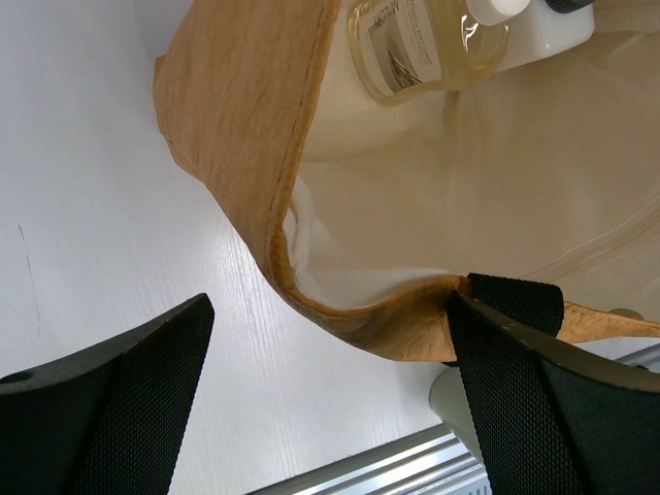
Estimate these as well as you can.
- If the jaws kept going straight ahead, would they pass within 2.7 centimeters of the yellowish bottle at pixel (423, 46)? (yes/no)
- No
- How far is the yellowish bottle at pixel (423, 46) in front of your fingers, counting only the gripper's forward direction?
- 18.9 centimeters.
